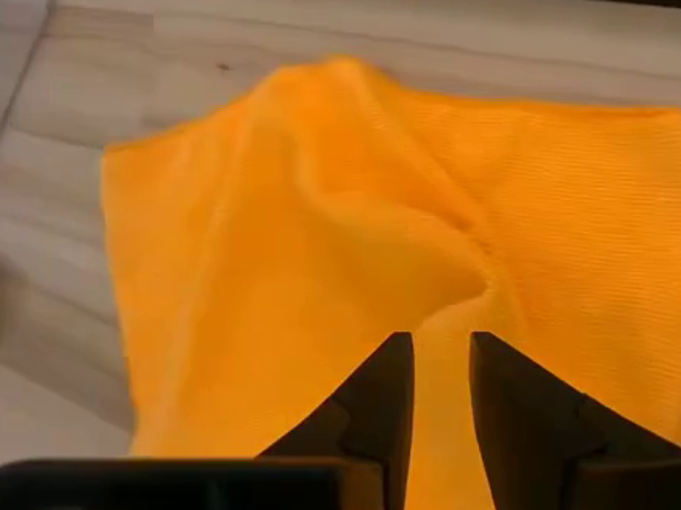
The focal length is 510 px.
(1) When you look at this photo, can you tell me which of the two, the point at (295,44) or the point at (677,52), is positioned farther away from the camera that took it?
Solution: The point at (295,44).
(2) closer one? the point at (306,68) / the point at (93,144)
Solution: The point at (306,68).
(3) Work out how far the point at (425,43) is from the camera's viewpoint. [inches] Round it.
Solution: ~10 inches.
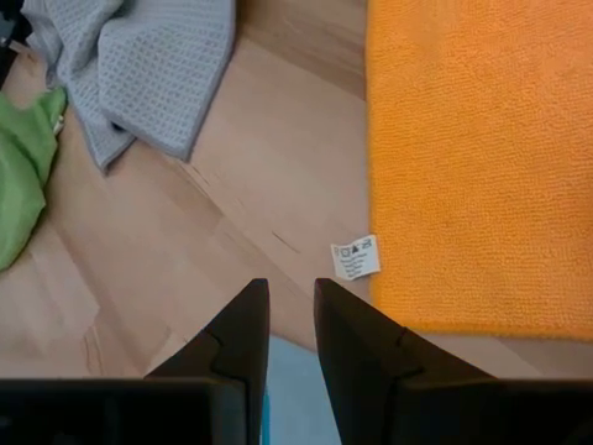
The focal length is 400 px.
(4) When you look at this photo, can you tell me which of the two, the point at (342,366) or the point at (341,71), is positioned farther away from the camera that took it?
Solution: The point at (341,71).
(5) closer one? the point at (40,249) / the point at (515,156)
Solution: The point at (515,156).
(6) Work out how far the point at (335,351) is from the camera's viewpoint. [inches] Round it.
Solution: ~4 inches.
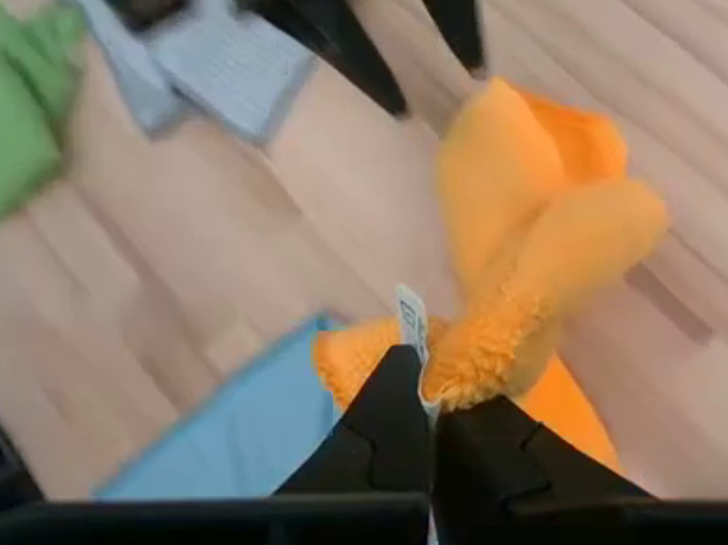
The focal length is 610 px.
(7) When you look at this photo, can you tell me which of the two, the point at (219,429) or the point at (648,271), is positioned farther away from the camera that took it?
Solution: The point at (219,429).
(8) closer one? the point at (55,145) / the point at (542,529)
Solution: The point at (542,529).
(9) Work out how far the point at (271,329) is from the camera's viewpoint. [inches] Round it.
Solution: ~18 inches.
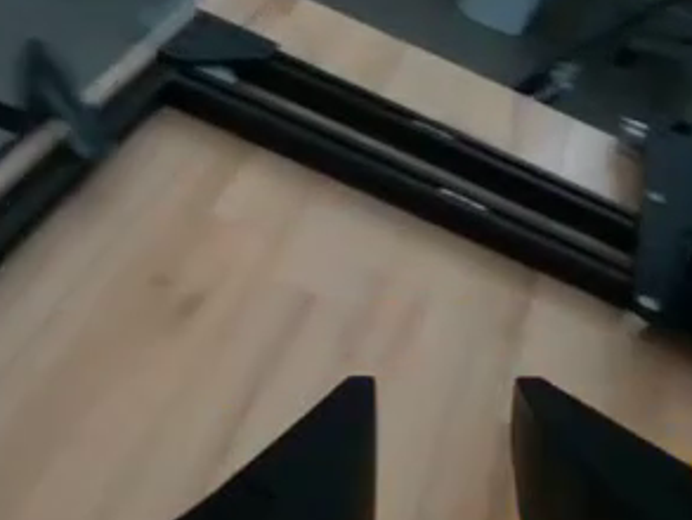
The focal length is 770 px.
(10) When you look at this photo, can you tell me which of the two, the point at (400,296) or the point at (112,322), is positioned farther away from the camera that took it?
Solution: The point at (400,296).
(11) closer one? the point at (473,351) / the point at (296,10)
Solution: The point at (473,351).
(12) Work out how far the point at (270,315) is from the camera's viewpoint. [inches] Round it.
Solution: ~15 inches.
